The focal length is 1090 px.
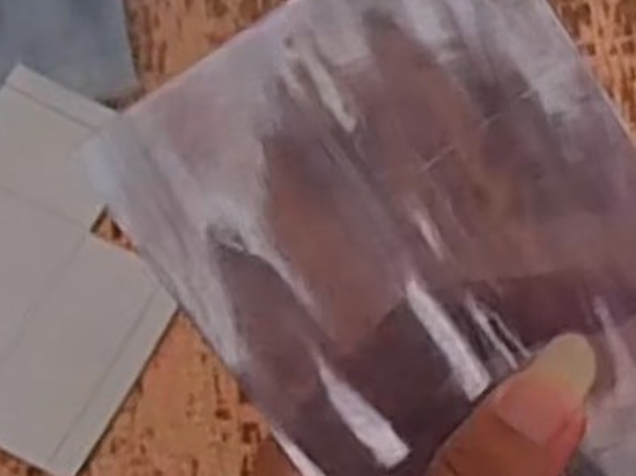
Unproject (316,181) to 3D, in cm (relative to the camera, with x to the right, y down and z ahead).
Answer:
(0.0, -1.3, 25.2)

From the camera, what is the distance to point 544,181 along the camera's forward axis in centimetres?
24.9

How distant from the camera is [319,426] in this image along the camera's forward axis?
9.94 inches

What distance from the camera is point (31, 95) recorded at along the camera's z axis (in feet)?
1.41

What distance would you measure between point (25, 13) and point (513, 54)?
26.1 centimetres

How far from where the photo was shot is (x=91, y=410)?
0.38m

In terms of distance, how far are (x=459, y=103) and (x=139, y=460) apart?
7.30 inches

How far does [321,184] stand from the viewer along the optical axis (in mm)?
252

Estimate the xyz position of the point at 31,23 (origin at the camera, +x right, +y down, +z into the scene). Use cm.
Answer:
(-10.8, -8.2, 44.7)

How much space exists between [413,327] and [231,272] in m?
0.04

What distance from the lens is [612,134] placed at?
246 mm

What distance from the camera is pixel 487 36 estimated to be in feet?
0.81

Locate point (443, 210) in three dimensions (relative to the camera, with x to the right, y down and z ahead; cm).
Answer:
(2.9, -0.6, 25.2)

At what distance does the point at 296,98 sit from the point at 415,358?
2.56 inches

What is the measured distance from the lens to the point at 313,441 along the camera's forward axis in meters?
0.25

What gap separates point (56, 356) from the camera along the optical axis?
1.290ft
